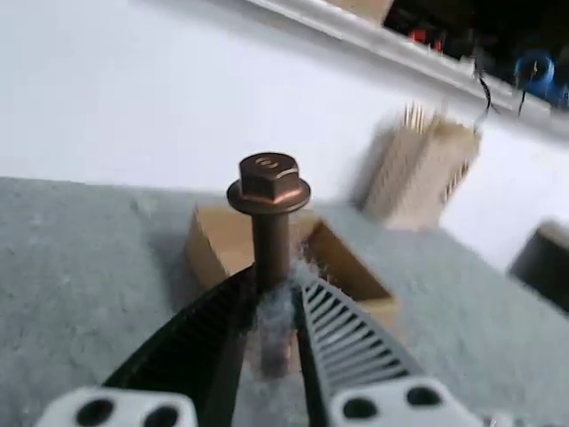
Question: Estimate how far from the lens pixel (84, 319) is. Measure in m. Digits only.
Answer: 0.289

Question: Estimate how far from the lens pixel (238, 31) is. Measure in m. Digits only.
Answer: 0.449

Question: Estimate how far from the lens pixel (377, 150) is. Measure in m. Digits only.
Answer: 0.665

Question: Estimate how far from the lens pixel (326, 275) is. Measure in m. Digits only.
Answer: 0.444

